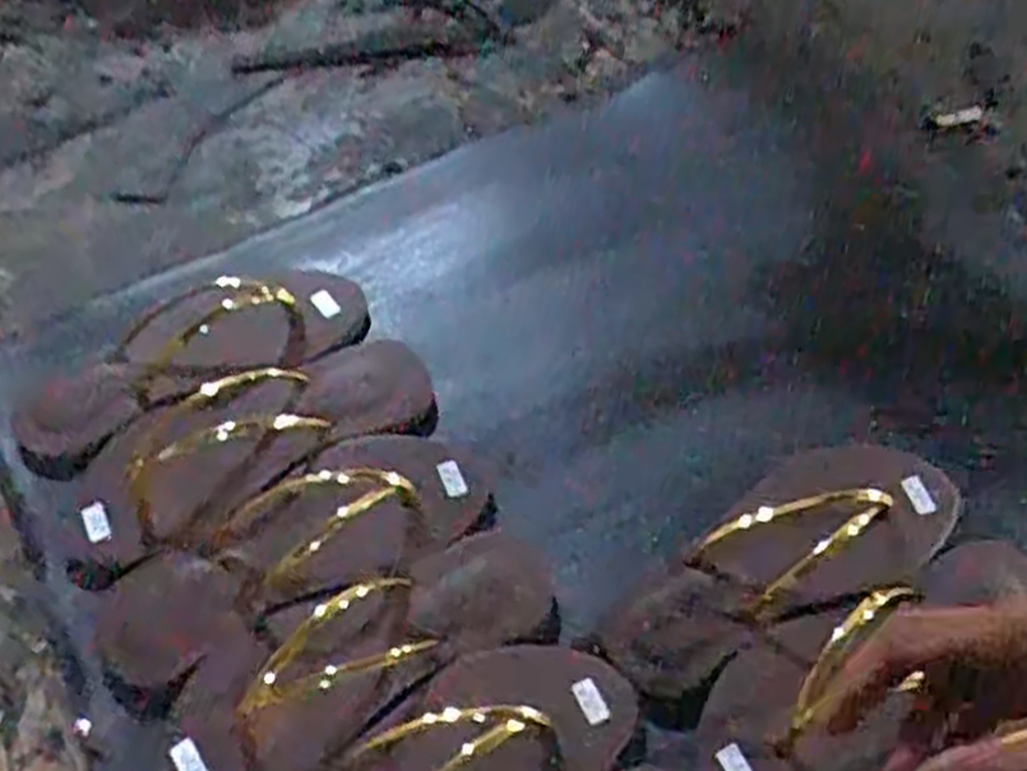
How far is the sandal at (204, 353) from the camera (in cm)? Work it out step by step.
Opposite edges: (15, 438), (352, 281)
Real span ≈ 25.8 cm
Apparent span = √((352 − 15)² + (438 − 281)²) = 372 px
Focal length ≈ 1000 px
Depth = focal length × real span / apparent span = 1000 × 25.8 / 372 = 69.4 cm
